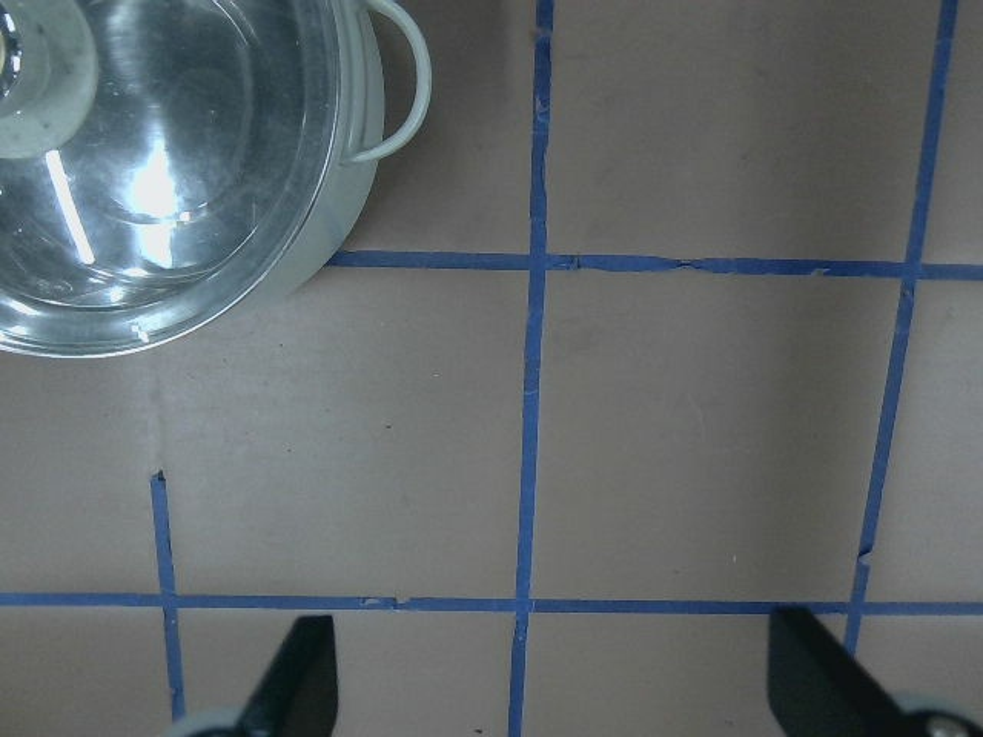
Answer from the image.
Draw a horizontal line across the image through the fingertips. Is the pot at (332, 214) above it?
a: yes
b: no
a
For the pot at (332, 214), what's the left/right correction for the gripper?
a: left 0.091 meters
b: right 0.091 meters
a
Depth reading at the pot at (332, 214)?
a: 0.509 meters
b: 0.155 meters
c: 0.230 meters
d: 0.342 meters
d
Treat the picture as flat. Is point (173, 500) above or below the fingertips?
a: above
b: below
a
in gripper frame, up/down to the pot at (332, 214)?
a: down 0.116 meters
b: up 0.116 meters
b
